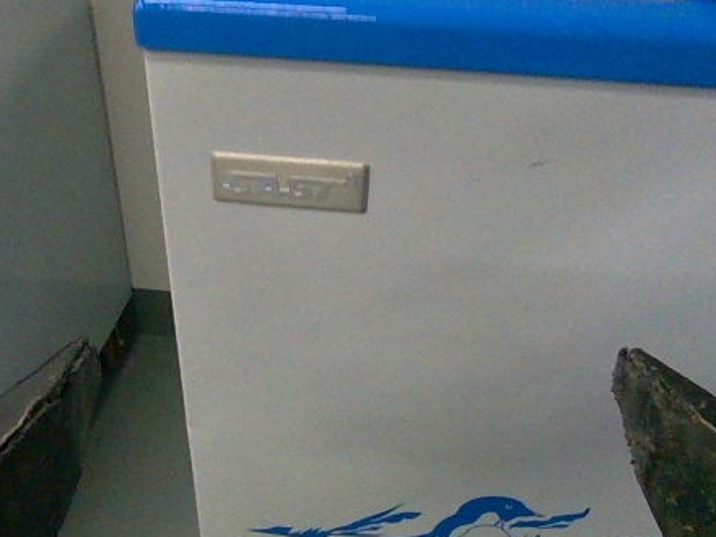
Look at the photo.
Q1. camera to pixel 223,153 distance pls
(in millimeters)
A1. 286 millimeters

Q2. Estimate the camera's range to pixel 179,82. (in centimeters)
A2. 26.9 centimeters

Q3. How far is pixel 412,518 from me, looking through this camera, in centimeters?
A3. 42.0 centimeters

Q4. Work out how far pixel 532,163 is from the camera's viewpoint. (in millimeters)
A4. 277 millimeters

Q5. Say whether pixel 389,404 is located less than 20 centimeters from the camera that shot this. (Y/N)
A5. N

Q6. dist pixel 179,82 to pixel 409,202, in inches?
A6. 4.5 inches

